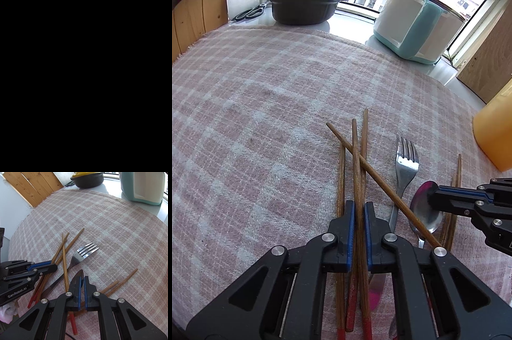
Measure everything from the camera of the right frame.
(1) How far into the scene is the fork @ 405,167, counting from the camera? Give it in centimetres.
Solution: 14 centimetres
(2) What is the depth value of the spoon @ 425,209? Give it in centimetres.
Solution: 13 centimetres
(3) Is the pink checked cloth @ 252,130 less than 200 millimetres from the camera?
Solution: Yes
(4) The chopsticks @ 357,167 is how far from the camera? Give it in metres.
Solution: 0.13 metres
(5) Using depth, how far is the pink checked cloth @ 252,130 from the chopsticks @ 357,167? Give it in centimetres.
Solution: 10 centimetres
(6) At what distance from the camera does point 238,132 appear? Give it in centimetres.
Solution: 13 centimetres
